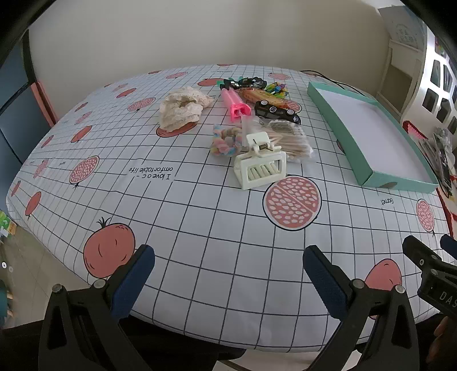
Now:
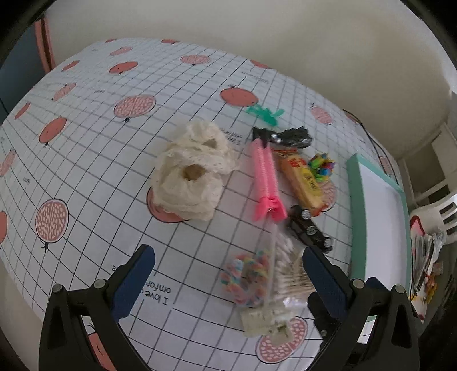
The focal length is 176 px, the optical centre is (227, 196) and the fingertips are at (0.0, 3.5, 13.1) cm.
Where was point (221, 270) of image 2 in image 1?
[211, 148]
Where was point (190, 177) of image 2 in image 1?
[180, 106]
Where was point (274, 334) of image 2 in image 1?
[257, 151]
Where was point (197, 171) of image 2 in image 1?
[184, 103]
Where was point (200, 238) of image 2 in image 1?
[194, 137]
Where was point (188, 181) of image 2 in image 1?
[179, 107]
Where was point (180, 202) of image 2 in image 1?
[175, 115]
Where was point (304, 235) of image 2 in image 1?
[269, 114]
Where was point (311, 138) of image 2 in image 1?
[264, 81]
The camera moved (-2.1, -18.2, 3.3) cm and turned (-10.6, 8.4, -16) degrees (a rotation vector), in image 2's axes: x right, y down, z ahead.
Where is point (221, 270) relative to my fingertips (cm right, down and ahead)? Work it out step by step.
In image 1: (211, 148)
Lens distortion: small
Without the rotation = (211, 148) rotated by (10.6, -8.4, 16) degrees = (203, 103)
Disparity in y = 103 − 270 = -167 px
Pixels from centre = 103 − 196 = -93 px
Depth = (focal length × move down − pixels from centre × move ahead) / disparity = (176 × (-18.2) − (-93) × 3.3) / (-167) = (-3203.2 − (-306.9)) / (-167) = -2896.3 / (-167) = 17.3 cm
Right of the camera ≈ -0.6 cm
Down from the camera ≈ 7.7 cm
From the fingertips = (right, down, depth) − fingertips = (-0.6, 7.7, 17.3) − (0.0, 3.5, 13.1) = (-0.6, 4.2, 4.2) cm
If I closed now, would that point be between the fingertips? no
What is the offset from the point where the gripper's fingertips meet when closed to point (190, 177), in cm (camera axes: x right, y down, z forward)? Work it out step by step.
In image 1: (180, 106)
Lens distortion: too large to triangulate
Estimated depth ≈ 17.5 cm
Right of the camera = (x − centre x) × depth / focal length = (190 − 227) × 17.5 / 176 = -3.7 cm
Down from the camera = (y − centre y) × depth / focal length = (177 − 196) × 17.5 / 176 = -1.9 cm
From the fingertips = (right, down, depth) − fingertips = (-3.7, -1.9, 17.5) − (0.0, 3.5, 13.1) = (-3.7, -5.4, 4.4) cm
If I closed now, would that point be between the fingertips? no
